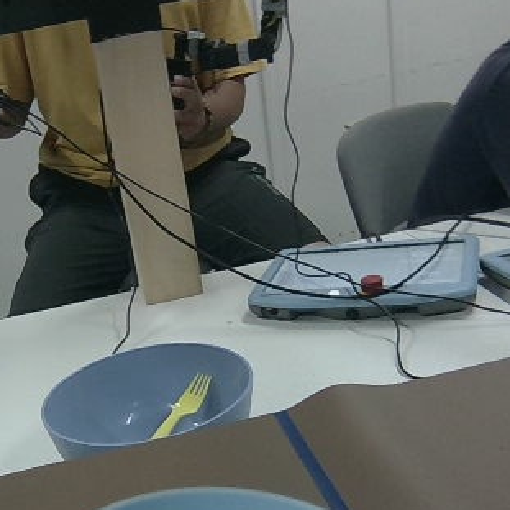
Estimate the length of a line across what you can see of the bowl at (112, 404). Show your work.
Real size ≈ 19.4 cm
Opposite edges: (43, 418), (249, 370)
Size in pixels = √((249 − 43)² + (418 − 370)²) = 212 px
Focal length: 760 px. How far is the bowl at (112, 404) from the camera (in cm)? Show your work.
Distance from the camera = focal length × real size / size in pixels = 760 × 19.4 / 212 = 69.5 cm
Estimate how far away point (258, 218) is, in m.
1.42
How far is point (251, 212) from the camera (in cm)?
142.3
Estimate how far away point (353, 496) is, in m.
0.49
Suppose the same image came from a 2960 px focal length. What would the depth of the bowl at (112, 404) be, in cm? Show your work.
Distance from the camera = focal length × real size / size in pixels = 2960 × 19.4 / 212 = 270.9 cm
